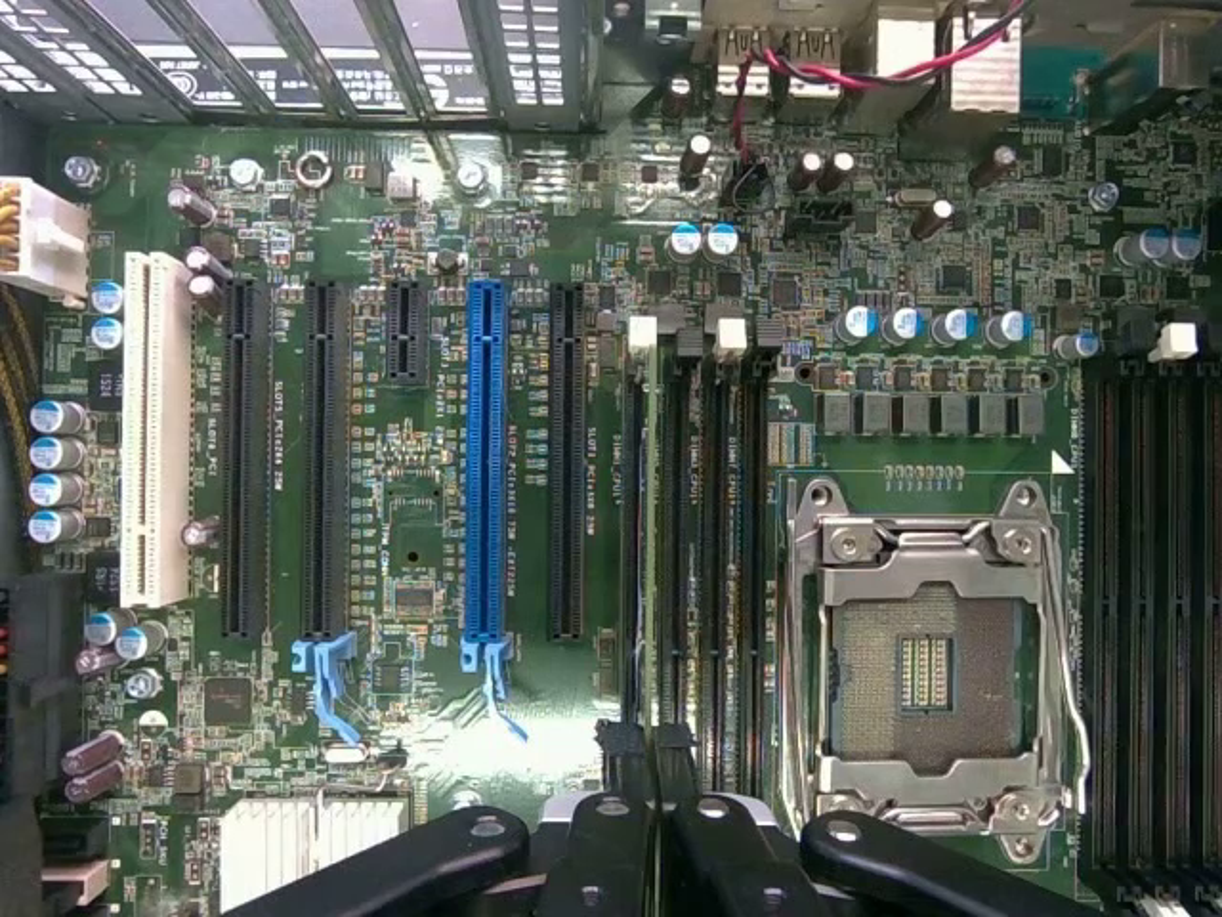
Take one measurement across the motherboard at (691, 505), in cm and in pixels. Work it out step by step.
True size ≈ 27.2 cm
Opposite edges: (42, 516), (1083, 499)
Apparent size = √((1083 - 42)² + (516 - 499)²) = 1041 px
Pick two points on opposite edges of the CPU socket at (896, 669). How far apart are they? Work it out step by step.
True size ≈ 7.9 cm
Opposite edges: (781, 667), (1069, 673)
Apparent size = √((1069 - 781)² + (673 - 667)²) = 288 px
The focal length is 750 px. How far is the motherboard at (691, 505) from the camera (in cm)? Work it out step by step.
Depth = focal length · true size / apparent size = 750 · 27.2 / 1041 = 19.6 cm
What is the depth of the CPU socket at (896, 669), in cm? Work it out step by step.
Depth = focal length · true size / apparent size = 750 · 7.9 / 288 = 20.6 cm
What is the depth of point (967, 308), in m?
0.20
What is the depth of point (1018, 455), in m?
0.20
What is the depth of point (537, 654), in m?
0.20
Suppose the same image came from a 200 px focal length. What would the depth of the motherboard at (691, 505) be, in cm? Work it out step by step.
Depth = focal length · true size / apparent size = 200 · 27.2 / 1041 = 5.2 cm
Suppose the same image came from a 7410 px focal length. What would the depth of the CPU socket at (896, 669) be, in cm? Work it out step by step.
Depth = focal length · true size / apparent size = 7410 · 7.9 / 288 = 203.3 cm
